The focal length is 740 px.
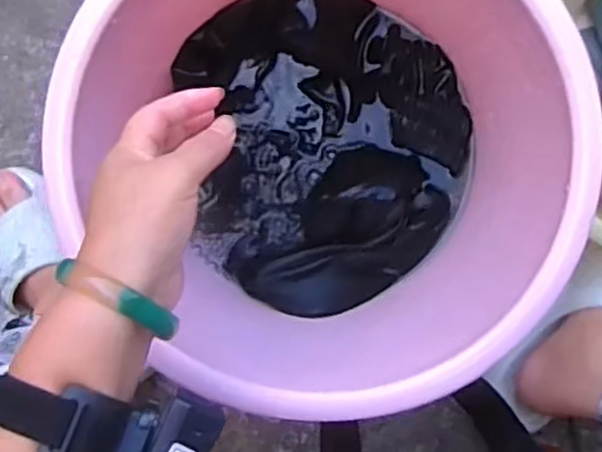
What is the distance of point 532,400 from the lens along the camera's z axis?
69.4 cm

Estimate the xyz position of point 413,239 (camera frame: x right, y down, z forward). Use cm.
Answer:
(9.5, 1.1, 62.1)

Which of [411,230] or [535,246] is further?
[411,230]

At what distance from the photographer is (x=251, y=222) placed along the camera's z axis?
622 millimetres

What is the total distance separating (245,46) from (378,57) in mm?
108

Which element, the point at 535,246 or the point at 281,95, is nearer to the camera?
the point at 535,246

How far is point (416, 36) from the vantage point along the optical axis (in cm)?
59.8

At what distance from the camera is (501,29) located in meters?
0.486

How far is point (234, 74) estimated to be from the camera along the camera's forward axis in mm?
600

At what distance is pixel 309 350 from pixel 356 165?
16.6 centimetres

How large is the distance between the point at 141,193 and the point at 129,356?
0.075 metres

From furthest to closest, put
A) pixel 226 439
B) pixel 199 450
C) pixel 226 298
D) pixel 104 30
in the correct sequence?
1. pixel 226 439
2. pixel 226 298
3. pixel 104 30
4. pixel 199 450

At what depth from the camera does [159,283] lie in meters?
0.346

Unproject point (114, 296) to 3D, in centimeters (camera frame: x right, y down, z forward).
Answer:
(-8.3, 3.2, 32.8)

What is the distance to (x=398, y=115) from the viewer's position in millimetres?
600

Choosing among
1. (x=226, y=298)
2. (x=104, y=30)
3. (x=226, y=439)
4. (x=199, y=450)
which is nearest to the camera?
(x=199, y=450)

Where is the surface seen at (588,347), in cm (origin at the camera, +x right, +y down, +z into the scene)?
(25.9, 10.9, 67.1)

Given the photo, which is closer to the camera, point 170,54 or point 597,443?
point 170,54

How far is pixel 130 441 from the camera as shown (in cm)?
34.7

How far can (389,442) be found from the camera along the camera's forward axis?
767 millimetres

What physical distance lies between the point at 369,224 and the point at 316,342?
114 mm

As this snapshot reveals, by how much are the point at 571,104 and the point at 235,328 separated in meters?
0.277

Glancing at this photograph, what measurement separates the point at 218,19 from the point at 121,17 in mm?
133
